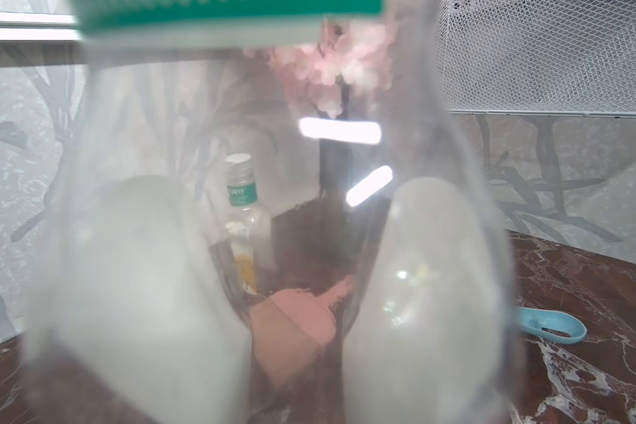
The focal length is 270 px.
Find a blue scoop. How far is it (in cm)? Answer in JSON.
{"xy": [535, 318], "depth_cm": 29.7}
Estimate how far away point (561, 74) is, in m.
0.426
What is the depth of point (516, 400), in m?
0.260
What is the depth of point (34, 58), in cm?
38.2
